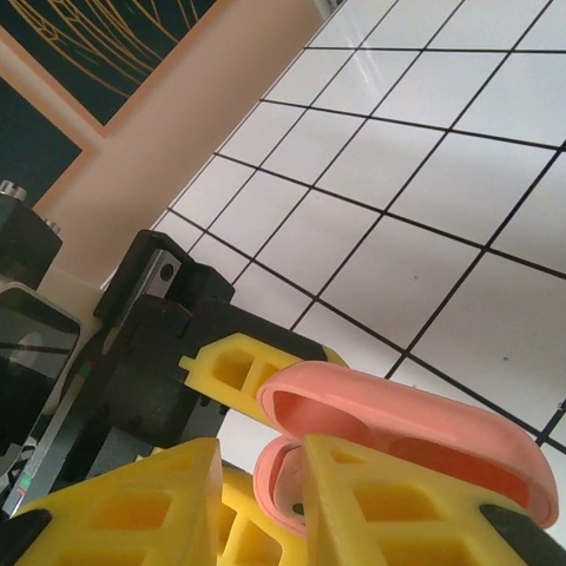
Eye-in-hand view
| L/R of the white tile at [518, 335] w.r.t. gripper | Right. |
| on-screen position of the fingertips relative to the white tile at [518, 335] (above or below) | Below. |
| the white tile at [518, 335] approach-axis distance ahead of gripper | 191 mm. |
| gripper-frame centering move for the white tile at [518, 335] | Right by 174 mm, then down by 91 mm. |
